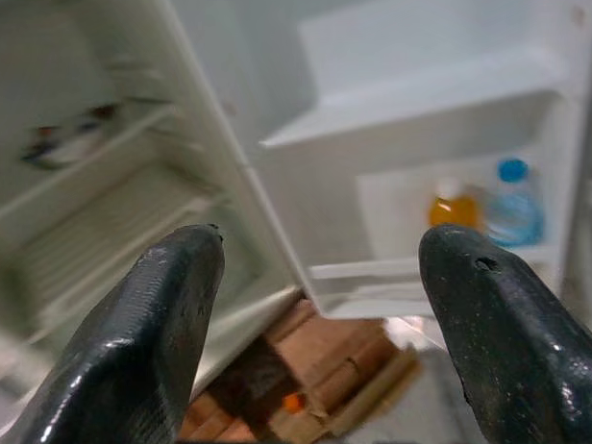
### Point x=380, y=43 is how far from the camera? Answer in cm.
It's about 42.1 centimetres away.

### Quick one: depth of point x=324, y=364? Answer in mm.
About 724 millimetres from the camera.

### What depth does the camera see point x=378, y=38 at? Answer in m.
About 0.419 metres from the camera.

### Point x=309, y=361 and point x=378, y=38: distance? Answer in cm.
Best guess: 55.5 centimetres.

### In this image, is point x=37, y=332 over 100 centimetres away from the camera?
nope

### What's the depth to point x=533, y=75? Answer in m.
Around 0.367 metres.

